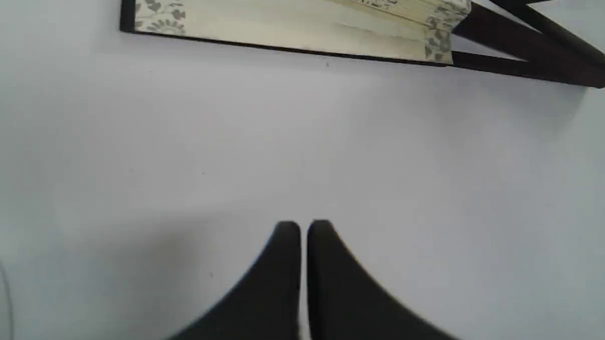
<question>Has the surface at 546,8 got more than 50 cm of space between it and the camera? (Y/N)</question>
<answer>N.</answer>
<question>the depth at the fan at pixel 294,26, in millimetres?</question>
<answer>249</answer>
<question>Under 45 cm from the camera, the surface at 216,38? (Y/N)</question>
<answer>Y.</answer>
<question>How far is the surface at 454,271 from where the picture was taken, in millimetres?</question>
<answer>263</answer>
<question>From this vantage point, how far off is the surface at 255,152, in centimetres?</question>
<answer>23.0</answer>
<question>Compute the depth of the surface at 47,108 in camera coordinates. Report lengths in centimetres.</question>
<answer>20.0</answer>
